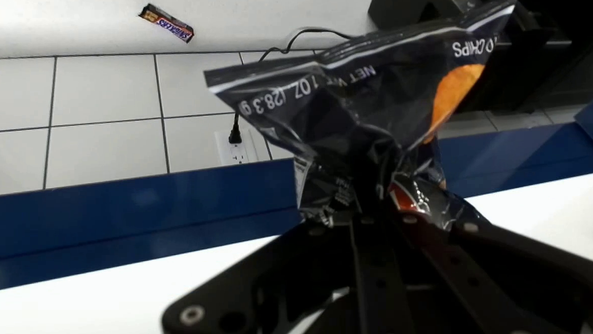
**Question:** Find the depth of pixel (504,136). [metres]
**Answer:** 0.429 metres

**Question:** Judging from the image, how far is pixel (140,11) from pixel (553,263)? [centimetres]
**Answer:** 86.9 centimetres

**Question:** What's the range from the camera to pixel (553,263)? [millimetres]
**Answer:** 97 millimetres

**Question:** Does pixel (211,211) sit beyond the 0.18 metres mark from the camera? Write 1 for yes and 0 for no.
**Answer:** 1

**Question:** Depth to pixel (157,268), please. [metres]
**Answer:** 0.279 metres

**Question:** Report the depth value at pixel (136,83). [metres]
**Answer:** 0.822 metres

